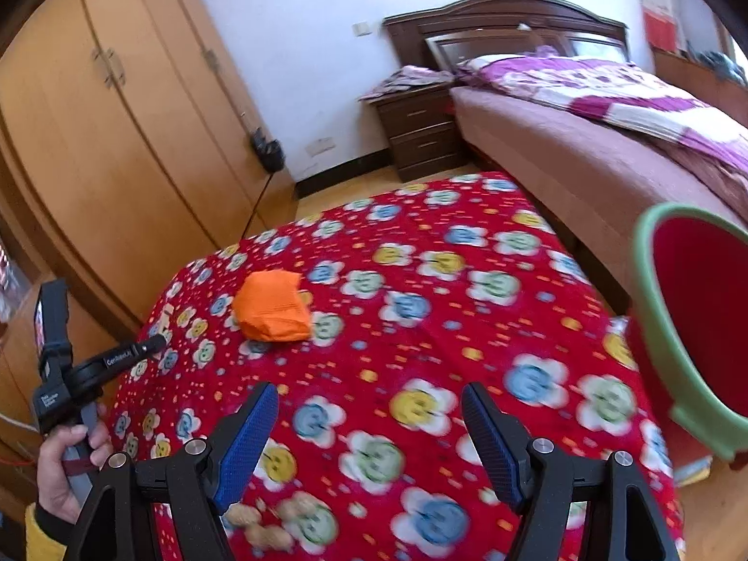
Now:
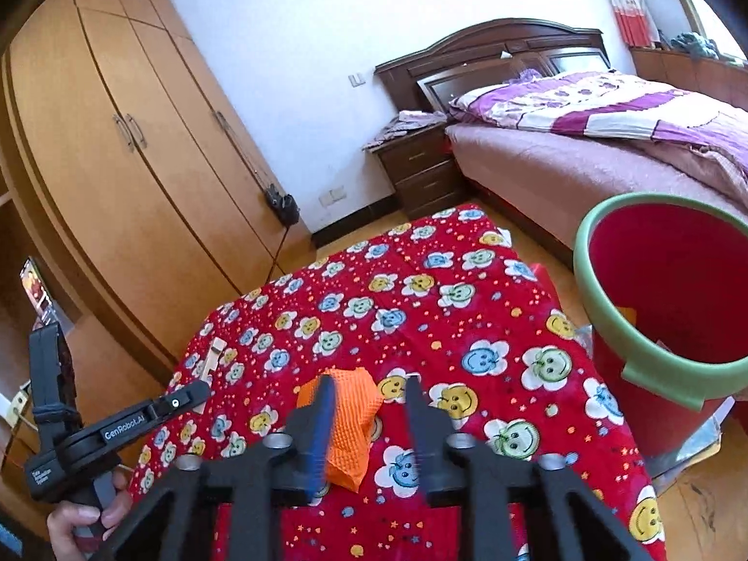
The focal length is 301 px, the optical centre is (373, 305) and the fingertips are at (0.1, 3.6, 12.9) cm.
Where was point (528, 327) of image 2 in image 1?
[584, 345]
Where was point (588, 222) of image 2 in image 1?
[644, 225]
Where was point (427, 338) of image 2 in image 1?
[458, 341]
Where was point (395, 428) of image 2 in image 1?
[421, 465]
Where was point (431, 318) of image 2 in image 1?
[462, 313]
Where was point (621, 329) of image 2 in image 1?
[679, 364]
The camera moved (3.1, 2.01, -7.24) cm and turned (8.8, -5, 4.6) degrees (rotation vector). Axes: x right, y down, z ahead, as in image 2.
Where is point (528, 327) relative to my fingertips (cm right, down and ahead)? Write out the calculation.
Match in image 1: (584, 345)
Lens distortion: too large to triangulate
Depth by eye ≈ 21.0 cm
Right of the camera ≈ 12.1 cm
Down from the camera ≈ 1.6 cm
Offset = (right, down, depth) - fingertips = (12.1, 1.6, 21.0) - (0.1, 3.6, 12.9) = (12.0, -2.0, 8.1) cm
Would the fingertips close on that exact spot? no
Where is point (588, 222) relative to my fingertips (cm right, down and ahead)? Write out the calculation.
Match in image 1: (644, 225)
Lens distortion: too large to triangulate
Depth by eye ≈ 22.7 cm
Right of the camera ≈ 20.8 cm
Down from the camera ≈ -8.0 cm
Offset = (right, down, depth) - fingertips = (20.8, -8.0, 22.7) - (0.1, 3.6, 12.9) = (20.7, -11.6, 9.8) cm
Would the fingertips close on that exact spot? no
